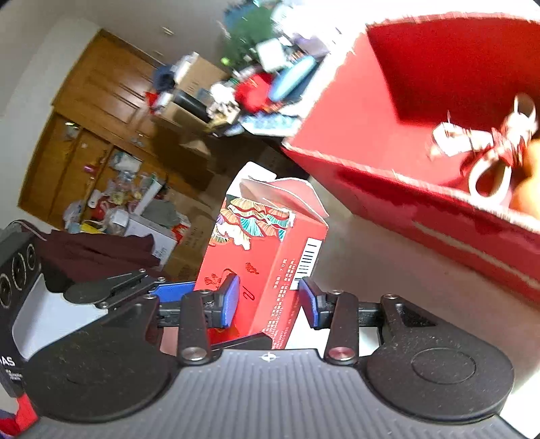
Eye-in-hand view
Pixel 435,309 appears at a camera distance of one hundred seventy-nine millimetres.
Pixel 83,298 appears at a camera distance of one hundred fifty-six millimetres.
Pixel 159,247 appears at a camera distance of one thousand seven hundred seventy-five millimetres.
Pixel 439,232 appears at a camera distance of one hundred forty-nine millimetres.
Pixel 348,304 appears at a camera distance of eighty-six millimetres.
Pixel 242,54 appears at a camera distance of six hundred thirty-two millimetres.
As far as I can tell, pixel 414,95 is two hundred seventy-one millimetres from the camera.
